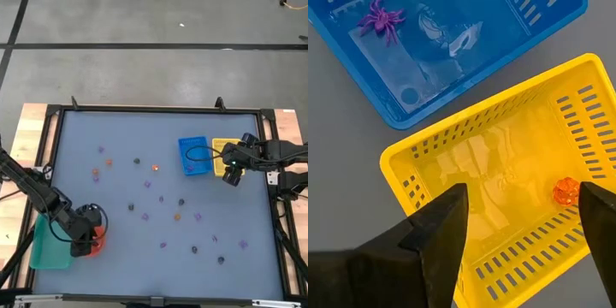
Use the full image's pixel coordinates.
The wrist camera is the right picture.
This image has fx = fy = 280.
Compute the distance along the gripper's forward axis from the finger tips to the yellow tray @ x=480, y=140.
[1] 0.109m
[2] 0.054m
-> [1]
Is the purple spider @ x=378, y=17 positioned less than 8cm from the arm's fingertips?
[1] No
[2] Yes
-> [1]
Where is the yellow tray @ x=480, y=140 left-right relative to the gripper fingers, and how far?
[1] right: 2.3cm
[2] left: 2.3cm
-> [2]
